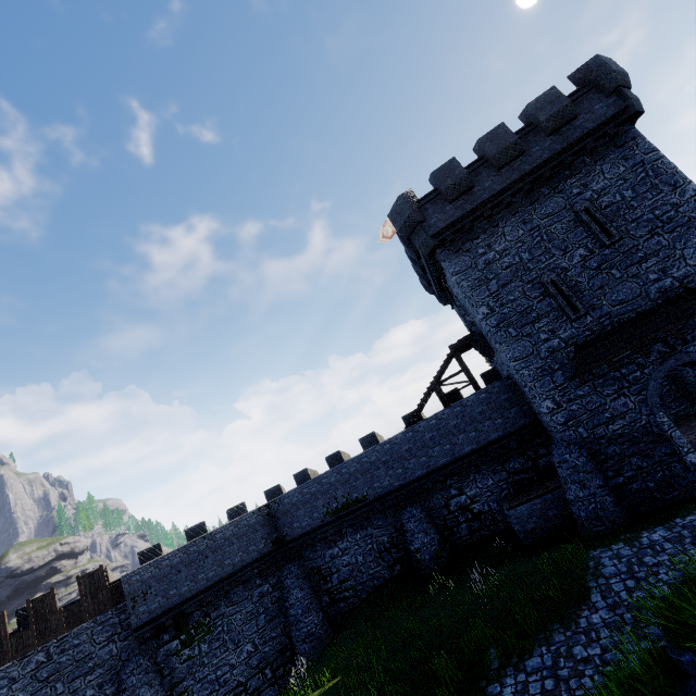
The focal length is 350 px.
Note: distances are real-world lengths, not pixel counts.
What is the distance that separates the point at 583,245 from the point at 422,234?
23.2 ft

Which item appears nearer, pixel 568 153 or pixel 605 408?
pixel 605 408

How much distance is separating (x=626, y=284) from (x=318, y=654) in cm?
2330

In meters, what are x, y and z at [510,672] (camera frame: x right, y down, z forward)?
(3.96, 7.91, 8.48)

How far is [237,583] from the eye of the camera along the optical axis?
20.2 metres

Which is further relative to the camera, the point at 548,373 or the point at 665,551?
the point at 548,373

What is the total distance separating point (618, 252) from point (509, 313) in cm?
492

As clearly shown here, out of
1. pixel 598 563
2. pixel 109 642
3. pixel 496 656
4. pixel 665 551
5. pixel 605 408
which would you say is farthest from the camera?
pixel 109 642

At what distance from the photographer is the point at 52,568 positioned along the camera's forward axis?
262 feet

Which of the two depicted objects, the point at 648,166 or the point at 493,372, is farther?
the point at 493,372

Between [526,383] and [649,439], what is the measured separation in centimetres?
465

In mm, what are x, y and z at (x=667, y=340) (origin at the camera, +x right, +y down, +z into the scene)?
(12618, -279, 13758)

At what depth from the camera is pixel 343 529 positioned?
2070cm

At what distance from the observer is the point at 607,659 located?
24.8 feet

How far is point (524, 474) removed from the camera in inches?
704

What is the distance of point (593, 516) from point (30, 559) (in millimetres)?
109817

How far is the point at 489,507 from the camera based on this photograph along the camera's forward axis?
1820 cm

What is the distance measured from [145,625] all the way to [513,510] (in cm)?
1921

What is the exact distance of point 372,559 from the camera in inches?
782

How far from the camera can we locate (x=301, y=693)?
12.9 m

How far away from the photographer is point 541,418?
54.7 feet

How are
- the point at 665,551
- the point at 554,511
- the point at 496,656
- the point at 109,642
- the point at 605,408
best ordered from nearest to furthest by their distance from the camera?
the point at 496,656 < the point at 665,551 < the point at 605,408 < the point at 554,511 < the point at 109,642

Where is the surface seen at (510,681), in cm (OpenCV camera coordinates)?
(383, 786, 820)
